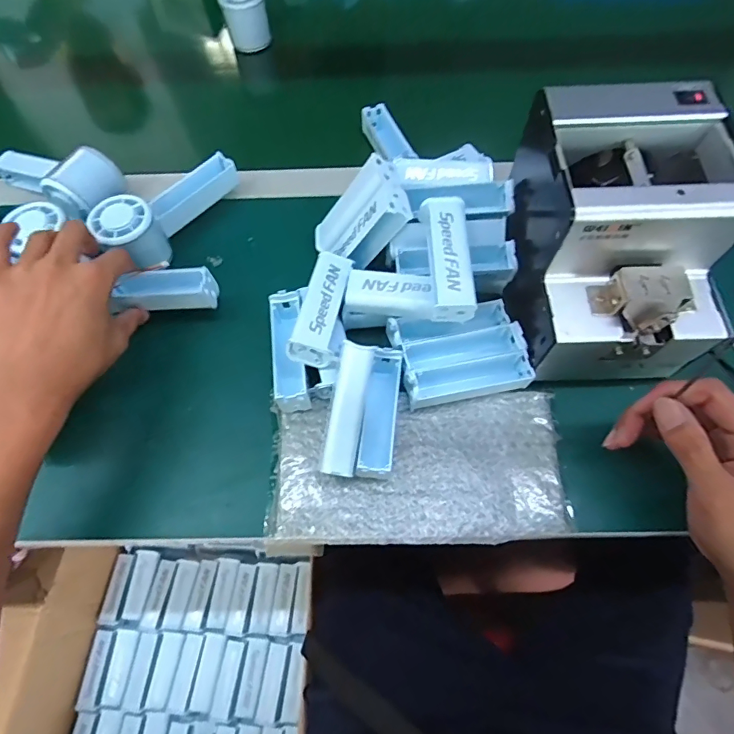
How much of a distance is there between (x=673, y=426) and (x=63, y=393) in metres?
0.403

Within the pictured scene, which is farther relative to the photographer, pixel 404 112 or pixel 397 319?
pixel 404 112

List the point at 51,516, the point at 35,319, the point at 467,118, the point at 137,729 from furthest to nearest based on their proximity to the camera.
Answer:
1. the point at 467,118
2. the point at 137,729
3. the point at 51,516
4. the point at 35,319

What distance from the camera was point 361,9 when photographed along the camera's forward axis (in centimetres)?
88.8

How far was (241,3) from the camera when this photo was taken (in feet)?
1.870

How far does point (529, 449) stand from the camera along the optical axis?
1.217ft

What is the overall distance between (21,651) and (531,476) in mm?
674

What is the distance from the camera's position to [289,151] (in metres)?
1.307

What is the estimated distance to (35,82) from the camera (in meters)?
1.250

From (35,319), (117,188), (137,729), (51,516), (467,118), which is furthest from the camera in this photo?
(467,118)

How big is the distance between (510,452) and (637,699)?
0.365 metres

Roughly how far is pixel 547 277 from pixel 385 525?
0.223 meters

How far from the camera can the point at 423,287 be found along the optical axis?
1.222 feet

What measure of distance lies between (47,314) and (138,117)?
1.436 m

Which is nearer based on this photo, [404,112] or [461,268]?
[461,268]

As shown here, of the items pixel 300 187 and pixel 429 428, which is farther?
pixel 300 187

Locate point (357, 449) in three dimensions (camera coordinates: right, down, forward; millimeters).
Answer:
(-7, 62, 342)

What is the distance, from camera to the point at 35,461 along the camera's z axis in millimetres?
295

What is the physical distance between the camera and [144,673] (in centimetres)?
68.9

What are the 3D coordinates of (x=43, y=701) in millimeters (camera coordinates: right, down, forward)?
(-436, 451, 616)

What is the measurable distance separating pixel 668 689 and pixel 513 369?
41.1cm

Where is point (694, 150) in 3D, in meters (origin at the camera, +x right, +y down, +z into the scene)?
(0.243, -0.161, 0.340)

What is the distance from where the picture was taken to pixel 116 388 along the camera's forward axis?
413 millimetres
